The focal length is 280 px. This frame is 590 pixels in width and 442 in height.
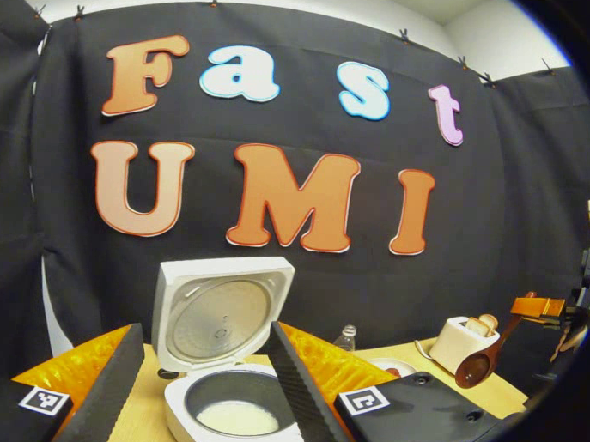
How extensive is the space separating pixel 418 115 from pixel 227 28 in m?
0.720

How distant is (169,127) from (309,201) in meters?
0.460

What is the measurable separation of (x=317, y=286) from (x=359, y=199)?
31.4 centimetres

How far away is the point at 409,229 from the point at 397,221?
63 mm

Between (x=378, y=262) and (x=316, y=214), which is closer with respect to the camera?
(x=316, y=214)

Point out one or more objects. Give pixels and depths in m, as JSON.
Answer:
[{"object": "white square rice cooker", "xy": [236, 420], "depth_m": 0.398}]

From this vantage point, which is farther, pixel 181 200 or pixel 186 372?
pixel 181 200

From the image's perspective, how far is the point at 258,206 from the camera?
29.02 inches

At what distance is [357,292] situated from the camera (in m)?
0.847

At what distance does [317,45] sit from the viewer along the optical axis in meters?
0.742

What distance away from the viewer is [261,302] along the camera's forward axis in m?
0.460

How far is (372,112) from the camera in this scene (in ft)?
2.617

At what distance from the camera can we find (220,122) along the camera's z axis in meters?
0.697

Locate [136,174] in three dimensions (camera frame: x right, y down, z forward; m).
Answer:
(-0.441, -0.153, 0.667)

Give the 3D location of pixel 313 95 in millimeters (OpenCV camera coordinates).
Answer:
(81, -418, 751)

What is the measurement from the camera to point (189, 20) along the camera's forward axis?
0.639m

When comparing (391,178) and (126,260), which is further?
(391,178)

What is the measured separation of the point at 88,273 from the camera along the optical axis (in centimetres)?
72.6
